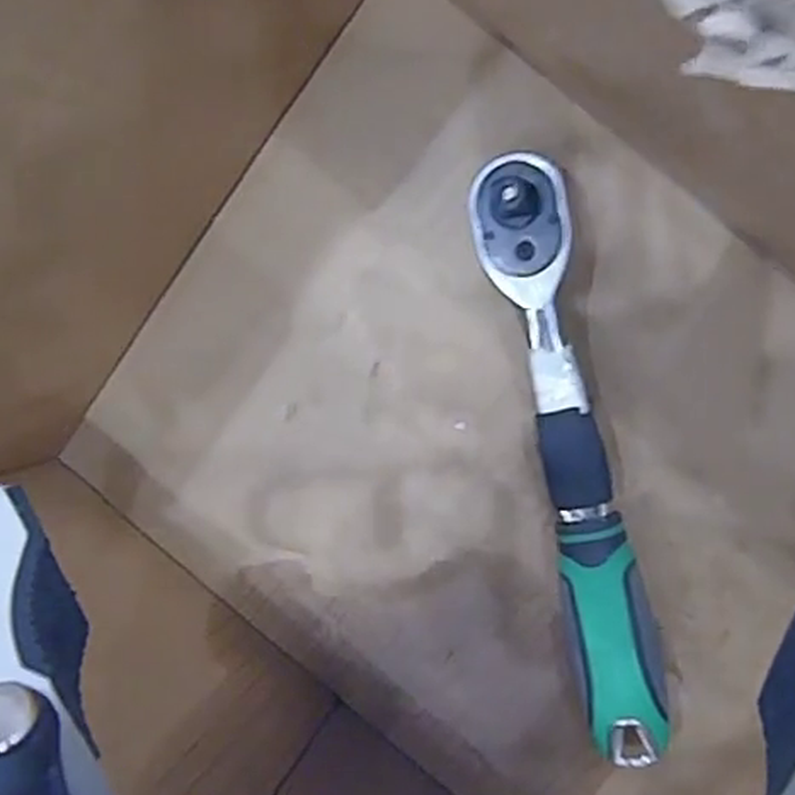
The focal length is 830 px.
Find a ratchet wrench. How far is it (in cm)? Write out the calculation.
Position in the image: (572, 475)
Edge pixels: (508, 156), (634, 768)
Apparent span = sqrt((634 - 508)^2 + (768 - 156)^2) = 625 px
Actual span: about 19.7 cm
Depth = focal length * actual span / apparent span = 830 * 19.7 / 625 = 26.2 cm
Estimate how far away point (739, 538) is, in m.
0.27
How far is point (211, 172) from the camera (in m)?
0.26
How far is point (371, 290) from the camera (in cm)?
27.6
